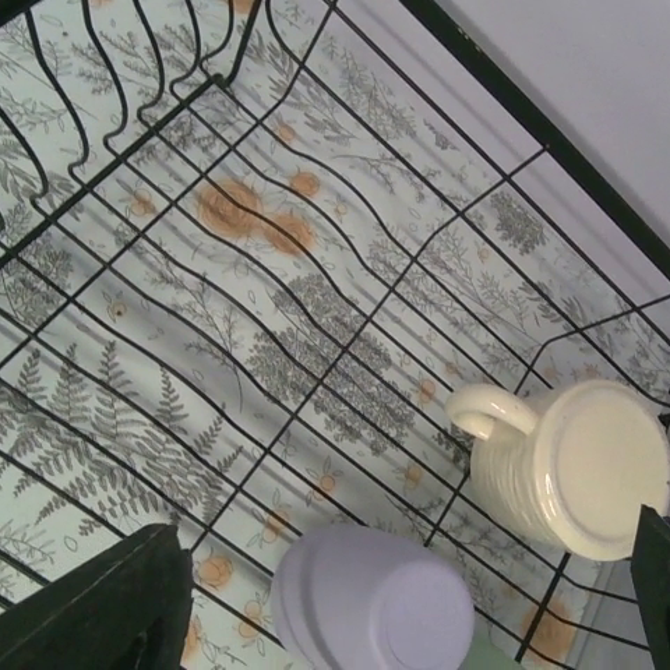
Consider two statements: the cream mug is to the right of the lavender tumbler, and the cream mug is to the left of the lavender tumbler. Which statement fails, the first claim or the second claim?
the second claim

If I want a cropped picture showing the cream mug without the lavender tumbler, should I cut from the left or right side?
left

